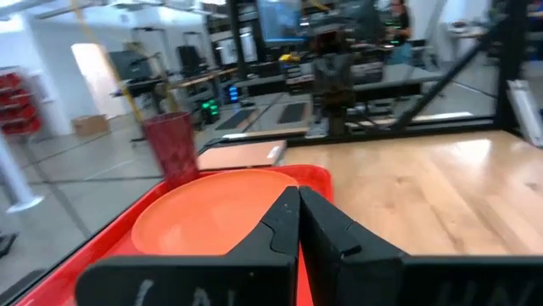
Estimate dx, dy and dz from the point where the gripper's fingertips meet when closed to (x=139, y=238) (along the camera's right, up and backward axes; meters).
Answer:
(-0.194, -0.094, -0.265)

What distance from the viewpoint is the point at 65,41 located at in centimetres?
530.6

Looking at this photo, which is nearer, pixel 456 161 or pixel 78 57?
pixel 456 161

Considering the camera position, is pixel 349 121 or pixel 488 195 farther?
pixel 349 121

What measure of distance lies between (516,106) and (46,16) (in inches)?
279.32

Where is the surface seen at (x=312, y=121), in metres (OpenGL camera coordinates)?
(0.116, 0.101, -0.823)

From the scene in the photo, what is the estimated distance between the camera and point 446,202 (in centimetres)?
39.8

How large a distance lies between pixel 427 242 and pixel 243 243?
13.47 inches

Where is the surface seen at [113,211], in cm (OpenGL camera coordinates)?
(-148.6, -51.3, -252.5)

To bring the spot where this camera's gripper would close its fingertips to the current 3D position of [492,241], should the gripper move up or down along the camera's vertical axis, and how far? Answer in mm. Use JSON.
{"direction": "down", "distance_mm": 81}

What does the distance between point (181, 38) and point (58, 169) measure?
10.574ft

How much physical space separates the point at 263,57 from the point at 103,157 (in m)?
4.064

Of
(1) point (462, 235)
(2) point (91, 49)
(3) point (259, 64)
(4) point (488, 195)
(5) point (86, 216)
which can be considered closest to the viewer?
(1) point (462, 235)

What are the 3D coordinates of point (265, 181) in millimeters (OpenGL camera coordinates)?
(-14, -46, -492)

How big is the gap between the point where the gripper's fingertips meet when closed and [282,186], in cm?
35.8

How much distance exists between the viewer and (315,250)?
8.0cm

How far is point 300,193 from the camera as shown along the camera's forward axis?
98mm

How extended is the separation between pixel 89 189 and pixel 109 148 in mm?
1941

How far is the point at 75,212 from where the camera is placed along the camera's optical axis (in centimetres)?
262.8

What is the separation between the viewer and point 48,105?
17.975ft

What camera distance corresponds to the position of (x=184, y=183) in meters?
0.524

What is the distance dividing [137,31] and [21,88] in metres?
2.577

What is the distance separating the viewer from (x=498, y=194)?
0.398m

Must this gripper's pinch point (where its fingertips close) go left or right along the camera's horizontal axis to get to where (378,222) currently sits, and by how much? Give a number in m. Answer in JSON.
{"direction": "right", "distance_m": 0.138}

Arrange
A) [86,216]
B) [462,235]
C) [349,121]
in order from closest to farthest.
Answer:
[462,235] → [349,121] → [86,216]

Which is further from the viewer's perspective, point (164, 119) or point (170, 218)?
point (164, 119)

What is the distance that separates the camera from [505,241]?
1.022 ft
